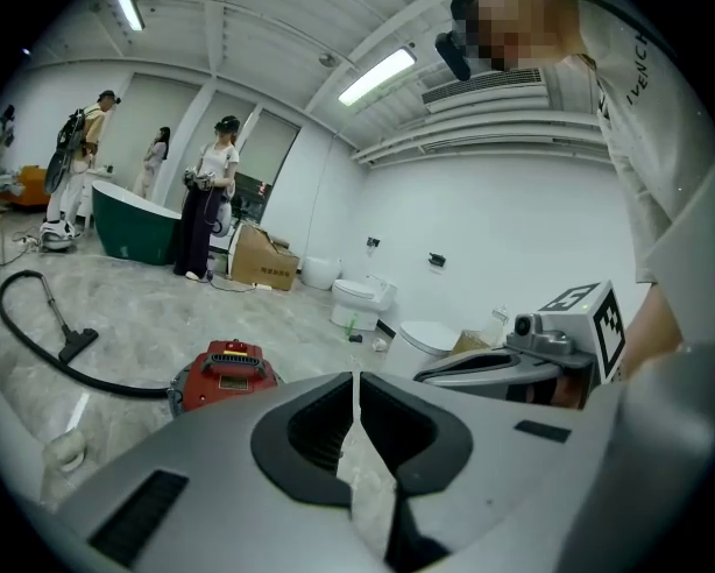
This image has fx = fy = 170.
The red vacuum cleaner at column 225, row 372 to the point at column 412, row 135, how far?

2.87m

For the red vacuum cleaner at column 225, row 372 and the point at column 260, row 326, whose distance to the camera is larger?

The point at column 260, row 326

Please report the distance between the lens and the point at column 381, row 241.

2.63m

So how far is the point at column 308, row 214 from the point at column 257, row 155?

1.39m

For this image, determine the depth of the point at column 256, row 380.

0.34m

